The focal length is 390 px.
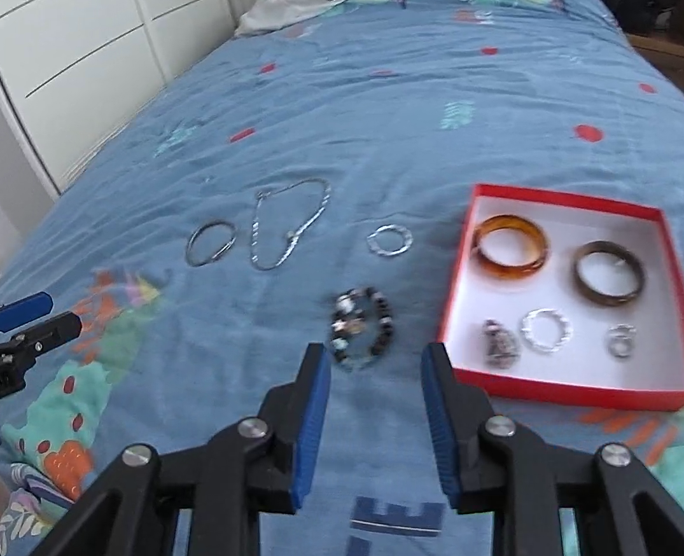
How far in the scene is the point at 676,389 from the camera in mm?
185

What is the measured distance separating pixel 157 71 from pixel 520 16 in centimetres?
139.7

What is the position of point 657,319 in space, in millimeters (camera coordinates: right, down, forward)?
(269, 42, 255)

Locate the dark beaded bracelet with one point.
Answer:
(356, 325)

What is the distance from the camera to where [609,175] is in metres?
0.377

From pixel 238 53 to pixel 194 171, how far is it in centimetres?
75.1

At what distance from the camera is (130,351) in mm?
375

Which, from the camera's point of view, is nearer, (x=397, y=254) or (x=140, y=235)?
(x=397, y=254)

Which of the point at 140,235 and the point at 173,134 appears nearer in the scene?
the point at 140,235

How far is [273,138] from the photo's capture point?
0.586 meters

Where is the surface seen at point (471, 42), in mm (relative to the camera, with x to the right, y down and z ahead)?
(295, -550, 758)

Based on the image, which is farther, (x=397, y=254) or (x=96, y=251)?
(x=96, y=251)

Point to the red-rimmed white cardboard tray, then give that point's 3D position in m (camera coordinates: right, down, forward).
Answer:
(565, 391), at (0.149, 0.080, 0.226)

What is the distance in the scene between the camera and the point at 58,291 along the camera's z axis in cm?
48.0

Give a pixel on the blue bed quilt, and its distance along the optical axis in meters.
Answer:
(445, 129), 0.508 meters

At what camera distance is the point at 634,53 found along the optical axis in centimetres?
69.6

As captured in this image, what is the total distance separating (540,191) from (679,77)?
4.833ft

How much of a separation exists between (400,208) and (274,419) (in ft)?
1.150

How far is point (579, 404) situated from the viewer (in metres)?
0.234

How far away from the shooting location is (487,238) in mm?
363
